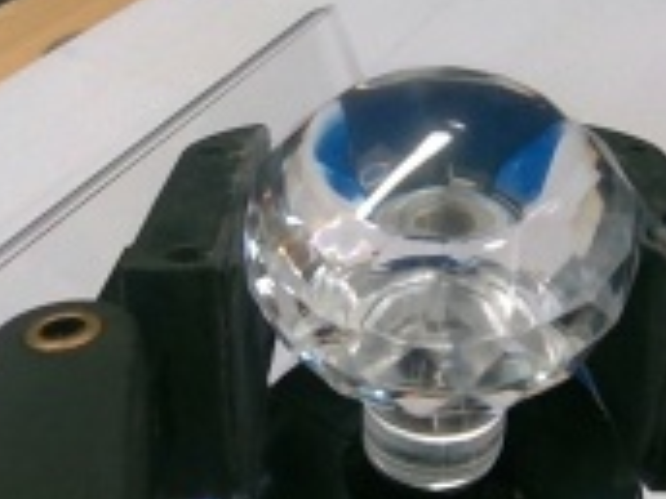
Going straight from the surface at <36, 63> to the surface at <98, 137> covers 7.9 cm.
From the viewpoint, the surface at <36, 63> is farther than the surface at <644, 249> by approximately 33.5 cm.
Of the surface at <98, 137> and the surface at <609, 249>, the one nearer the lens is the surface at <609, 249>.
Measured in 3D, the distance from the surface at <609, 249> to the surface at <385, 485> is 3.8 cm.
